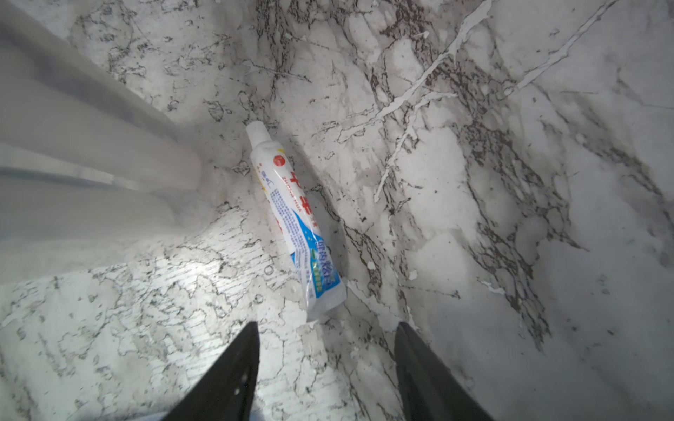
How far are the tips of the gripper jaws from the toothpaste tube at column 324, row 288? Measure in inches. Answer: 1.0 in
